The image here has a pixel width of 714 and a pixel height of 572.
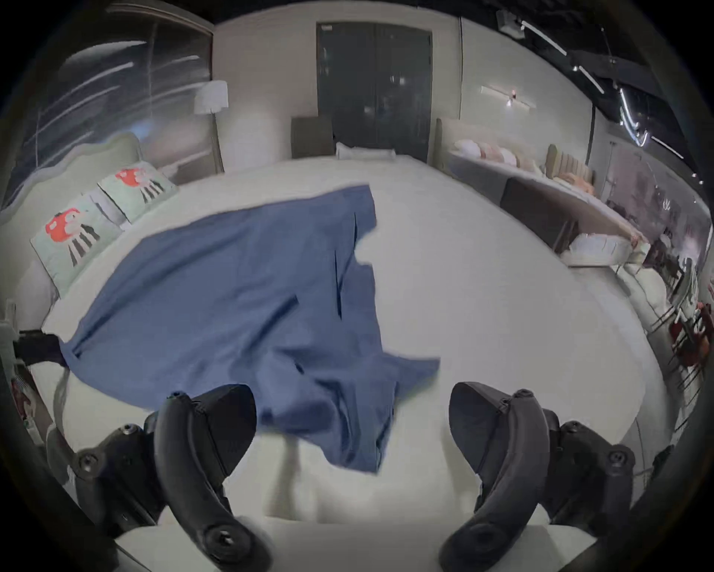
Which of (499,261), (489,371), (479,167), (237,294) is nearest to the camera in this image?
(489,371)

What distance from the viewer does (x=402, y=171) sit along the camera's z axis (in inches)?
29.25

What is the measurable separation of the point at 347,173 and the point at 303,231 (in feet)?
1.669

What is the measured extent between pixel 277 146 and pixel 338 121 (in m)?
0.820

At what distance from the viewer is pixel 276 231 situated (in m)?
0.310

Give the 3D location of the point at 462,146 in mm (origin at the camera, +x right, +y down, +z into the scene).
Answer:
(1286, -1712, 1999)

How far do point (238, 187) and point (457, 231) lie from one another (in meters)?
0.746

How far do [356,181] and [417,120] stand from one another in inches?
101.01

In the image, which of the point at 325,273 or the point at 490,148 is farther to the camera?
the point at 490,148

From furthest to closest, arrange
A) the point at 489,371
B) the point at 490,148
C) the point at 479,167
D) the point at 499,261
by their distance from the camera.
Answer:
the point at 490,148 → the point at 479,167 → the point at 499,261 → the point at 489,371

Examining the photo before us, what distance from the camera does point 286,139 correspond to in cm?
212.6

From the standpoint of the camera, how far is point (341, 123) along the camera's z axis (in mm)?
2133

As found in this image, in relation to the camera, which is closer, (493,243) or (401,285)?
(401,285)

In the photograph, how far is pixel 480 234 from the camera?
34.4cm

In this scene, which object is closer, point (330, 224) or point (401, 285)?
point (401, 285)

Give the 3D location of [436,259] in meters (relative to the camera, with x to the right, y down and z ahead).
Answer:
(0.110, -0.039, 0.279)

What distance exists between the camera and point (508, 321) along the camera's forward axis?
0.650 feet

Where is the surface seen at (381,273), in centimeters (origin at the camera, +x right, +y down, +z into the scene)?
(2.9, -1.7, 25.4)

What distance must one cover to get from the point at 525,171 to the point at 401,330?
312.2cm

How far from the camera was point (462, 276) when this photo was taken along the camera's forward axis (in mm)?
252

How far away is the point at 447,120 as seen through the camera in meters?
2.008

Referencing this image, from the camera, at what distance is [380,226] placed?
349mm

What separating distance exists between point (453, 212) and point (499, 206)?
1.488 m
